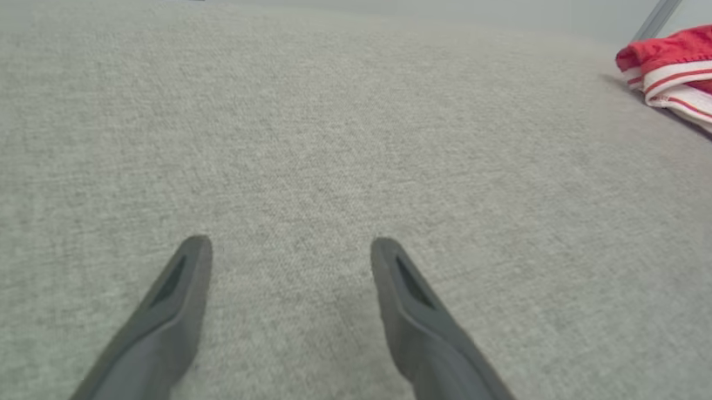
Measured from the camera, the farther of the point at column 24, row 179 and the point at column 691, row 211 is the point at column 691, row 211.
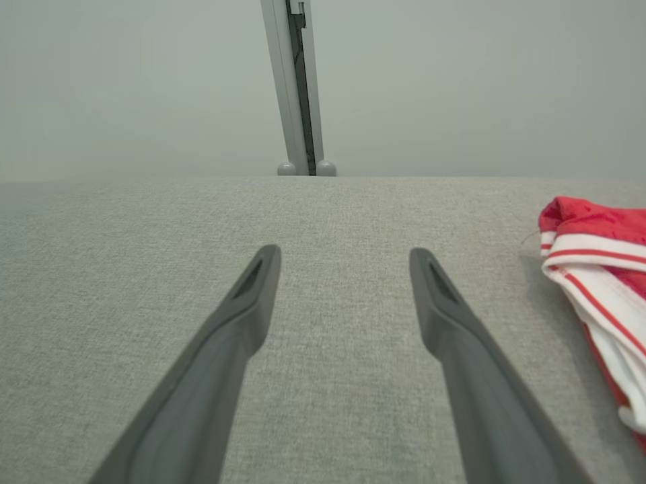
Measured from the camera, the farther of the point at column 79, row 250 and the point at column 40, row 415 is the point at column 79, row 250.
